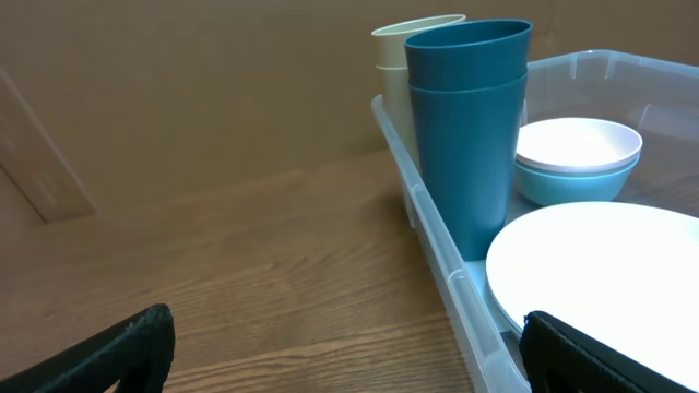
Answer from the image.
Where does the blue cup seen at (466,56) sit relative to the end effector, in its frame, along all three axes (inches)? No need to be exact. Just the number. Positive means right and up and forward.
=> +3, +2, +7
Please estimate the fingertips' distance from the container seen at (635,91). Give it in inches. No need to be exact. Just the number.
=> 17
